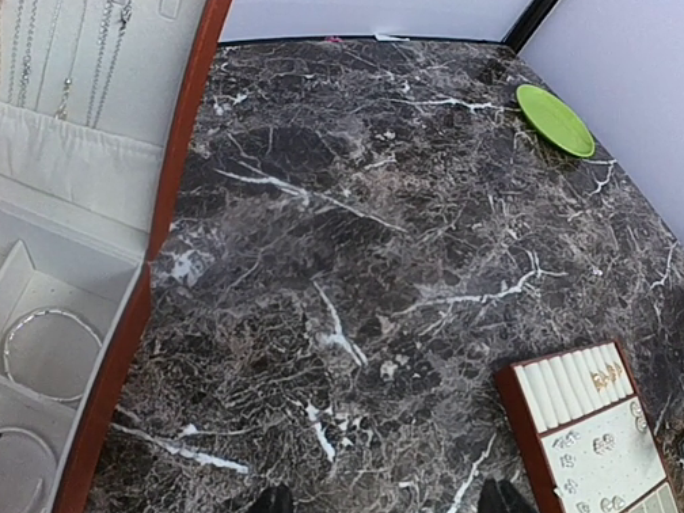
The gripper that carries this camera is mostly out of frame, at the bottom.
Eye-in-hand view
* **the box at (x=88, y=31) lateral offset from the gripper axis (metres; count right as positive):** -0.14
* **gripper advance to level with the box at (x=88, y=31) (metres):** 0.13
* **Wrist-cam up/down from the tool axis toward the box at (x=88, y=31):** up
